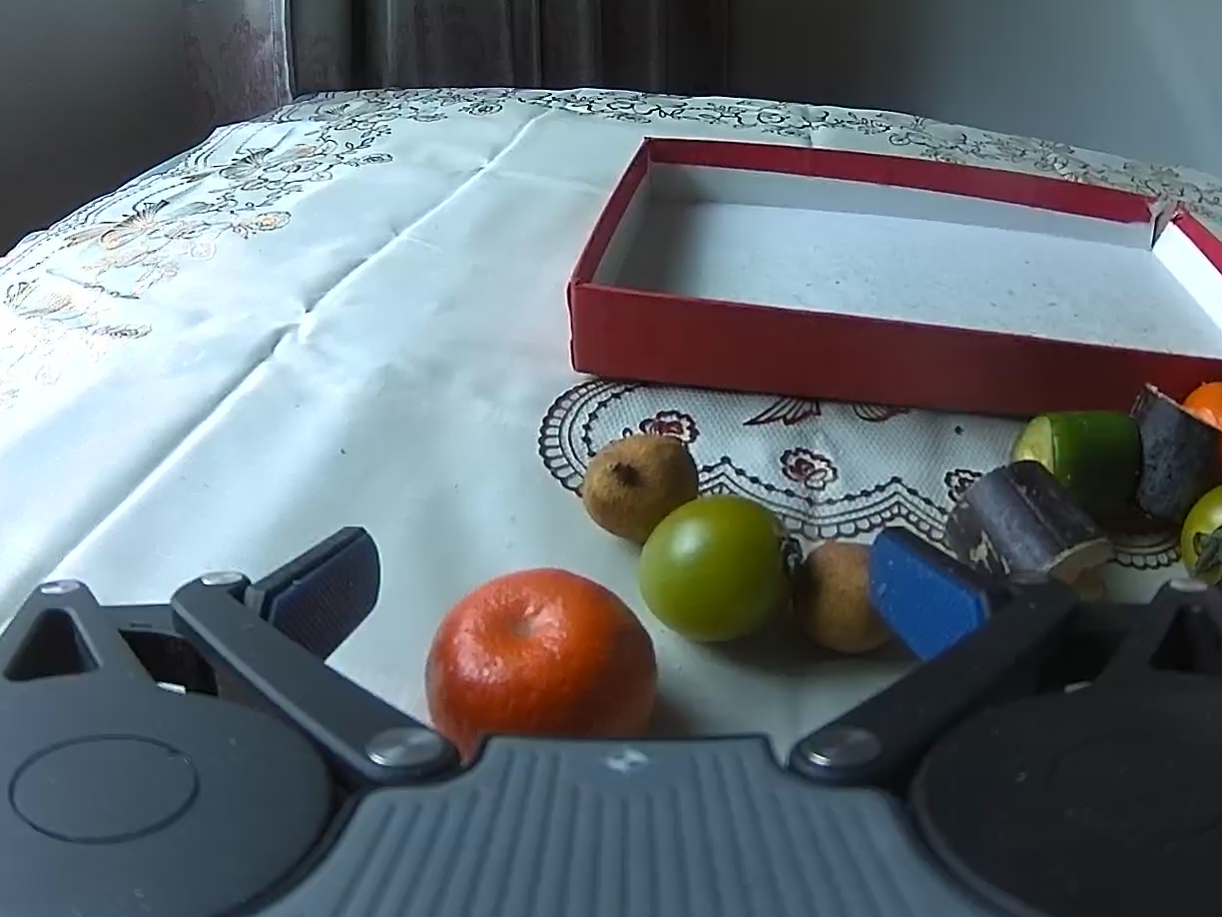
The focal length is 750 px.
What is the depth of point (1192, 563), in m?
0.160
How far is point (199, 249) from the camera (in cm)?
34.9
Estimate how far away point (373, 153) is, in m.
0.489
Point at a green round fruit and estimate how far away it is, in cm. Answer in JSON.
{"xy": [710, 566], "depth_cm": 15.2}
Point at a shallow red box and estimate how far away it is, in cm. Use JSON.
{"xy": [755, 269], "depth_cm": 32.7}
